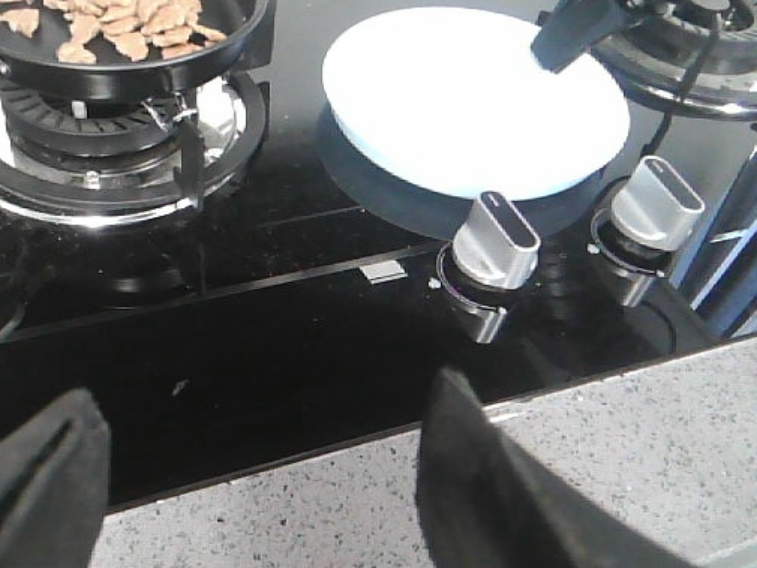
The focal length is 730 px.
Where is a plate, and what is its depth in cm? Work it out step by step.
Pixel: (439, 92)
Edges: (327, 95), (626, 111)
Span in pixels = sqrt((626 - 327)^2 + (111 - 95)^2) = 299 px
Real span ≈ 17.9 cm
Depth = focal length * real span / span in pixels = 730 * 17.9 / 299 = 43.7 cm
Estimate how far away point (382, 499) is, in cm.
29.9
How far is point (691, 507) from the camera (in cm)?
30.4
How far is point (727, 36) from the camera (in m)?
0.495
